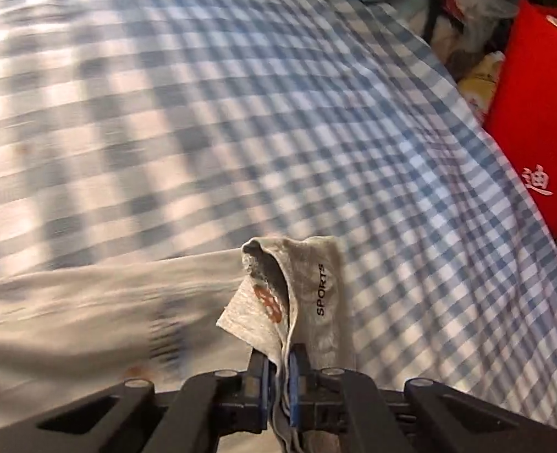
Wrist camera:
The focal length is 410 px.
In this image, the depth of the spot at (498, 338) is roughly 0.385 m.
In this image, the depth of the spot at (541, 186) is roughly 0.514 m.
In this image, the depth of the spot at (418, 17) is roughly 0.702 m.
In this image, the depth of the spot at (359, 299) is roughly 0.321 m.
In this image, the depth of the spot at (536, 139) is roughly 0.497 m.
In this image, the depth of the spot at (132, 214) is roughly 0.265 m.
